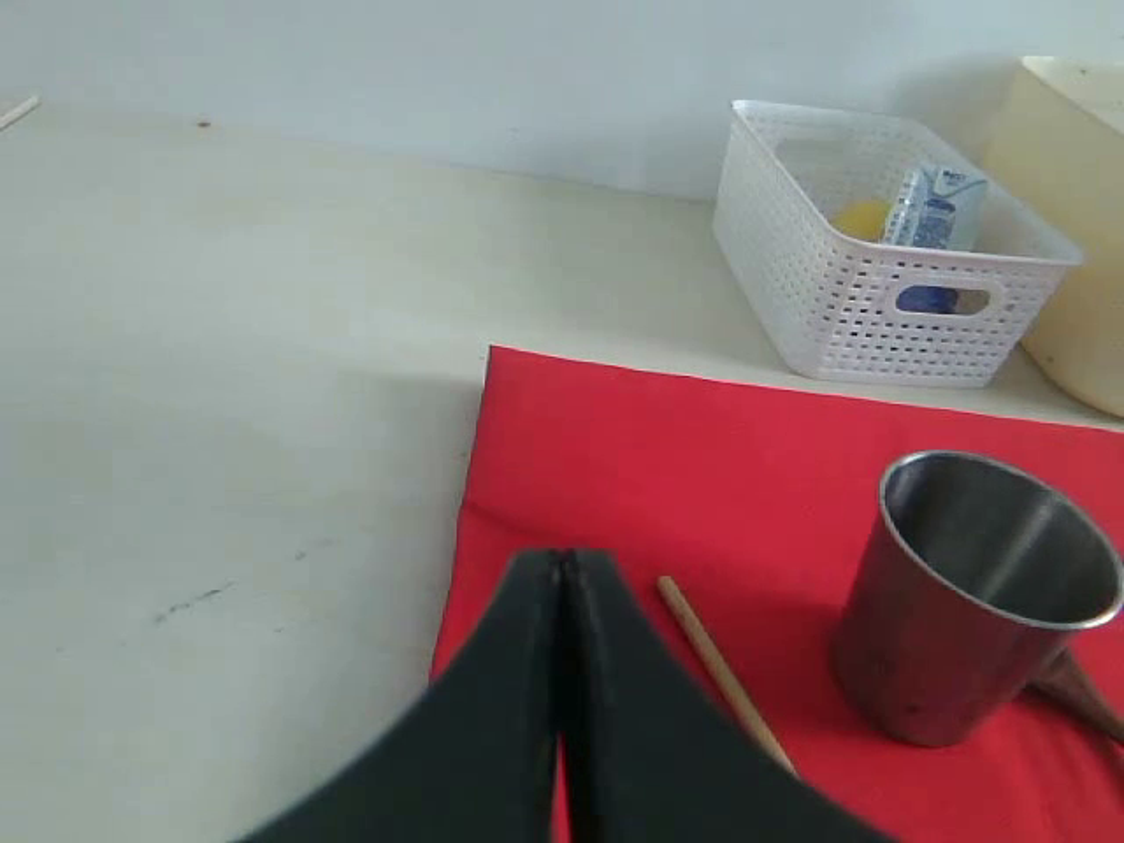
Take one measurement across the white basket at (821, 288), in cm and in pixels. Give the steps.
Actual size ≈ 21.8 cm
Edge pixels: (716, 231), (1065, 270)
Size in pixels = sqrt((1065 - 716)^2 + (270 - 231)^2) = 351 px
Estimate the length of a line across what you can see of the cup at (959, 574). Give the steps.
Actual size ≈ 10.0 cm
Edge pixels: (836, 674), (1060, 493)
Size in pixels = sqrt((1060 - 836)^2 + (674 - 493)^2) = 288 px
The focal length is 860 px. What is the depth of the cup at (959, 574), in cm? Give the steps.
Distance from the camera = focal length * actual size / size in pixels = 860 * 10.0 / 288 = 29.9 cm
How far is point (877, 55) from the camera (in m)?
0.608
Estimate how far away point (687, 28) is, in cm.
60.0
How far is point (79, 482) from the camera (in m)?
0.351
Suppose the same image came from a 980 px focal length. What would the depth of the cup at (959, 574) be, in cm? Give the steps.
Distance from the camera = focal length * actual size / size in pixels = 980 * 10.0 / 288 = 34.0 cm
